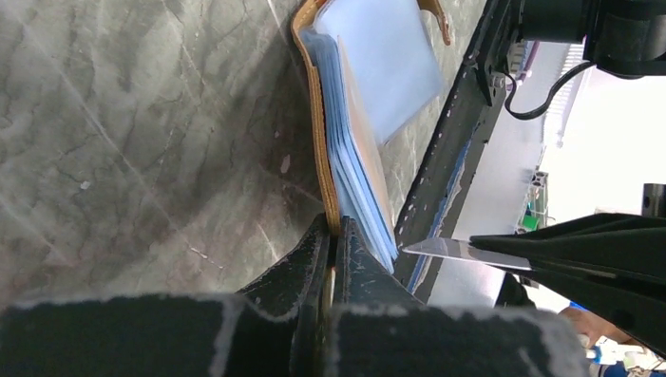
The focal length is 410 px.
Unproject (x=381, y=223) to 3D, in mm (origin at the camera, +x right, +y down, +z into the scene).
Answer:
(18, 13, 149)

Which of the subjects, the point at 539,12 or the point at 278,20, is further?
the point at 539,12

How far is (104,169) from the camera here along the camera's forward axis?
0.121m

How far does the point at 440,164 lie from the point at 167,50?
0.253m

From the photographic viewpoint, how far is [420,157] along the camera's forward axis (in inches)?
11.82

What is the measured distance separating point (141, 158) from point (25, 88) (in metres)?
0.035

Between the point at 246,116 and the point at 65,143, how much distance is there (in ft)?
0.205

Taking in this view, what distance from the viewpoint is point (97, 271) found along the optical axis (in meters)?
0.127

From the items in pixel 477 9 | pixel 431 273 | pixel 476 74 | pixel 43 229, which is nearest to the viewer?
pixel 43 229

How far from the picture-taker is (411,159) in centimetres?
29.1

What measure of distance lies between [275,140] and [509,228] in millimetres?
619

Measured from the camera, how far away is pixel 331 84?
14.2cm

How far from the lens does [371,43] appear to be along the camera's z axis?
0.189 metres

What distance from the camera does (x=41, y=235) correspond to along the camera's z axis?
0.112 metres

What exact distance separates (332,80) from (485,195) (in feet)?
1.277

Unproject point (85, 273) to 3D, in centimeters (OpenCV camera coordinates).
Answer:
(-7.2, 2.5, 12.4)

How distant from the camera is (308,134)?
7.52 inches

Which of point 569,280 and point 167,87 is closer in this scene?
point 167,87

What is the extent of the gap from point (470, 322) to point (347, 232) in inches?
3.57

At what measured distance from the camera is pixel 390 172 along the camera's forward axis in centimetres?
26.8

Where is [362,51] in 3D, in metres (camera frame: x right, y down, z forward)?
(0.014, -0.063, 0.187)

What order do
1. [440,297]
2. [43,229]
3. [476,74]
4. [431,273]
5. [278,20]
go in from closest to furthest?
[43,229]
[278,20]
[476,74]
[431,273]
[440,297]

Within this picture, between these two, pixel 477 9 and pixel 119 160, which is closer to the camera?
pixel 119 160
